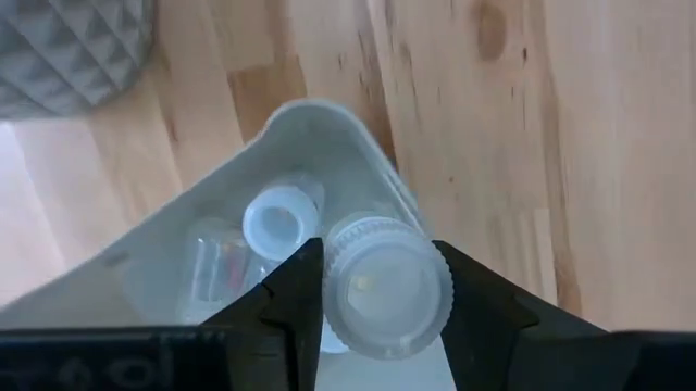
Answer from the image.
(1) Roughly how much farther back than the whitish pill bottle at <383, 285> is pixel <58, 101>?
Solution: 73 mm
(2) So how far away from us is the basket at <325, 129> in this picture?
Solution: 215 mm
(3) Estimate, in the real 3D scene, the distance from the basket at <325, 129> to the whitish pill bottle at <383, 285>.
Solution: 146 mm
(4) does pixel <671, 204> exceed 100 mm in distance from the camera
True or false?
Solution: true
